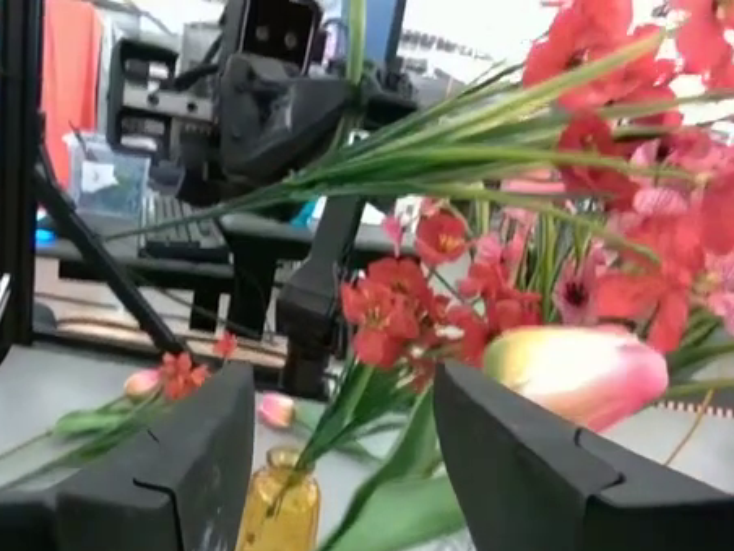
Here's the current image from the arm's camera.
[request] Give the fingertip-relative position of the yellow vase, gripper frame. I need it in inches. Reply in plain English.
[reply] To get to the yellow vase: 0.9 inches left, 8.8 inches down and 7.6 inches forward.
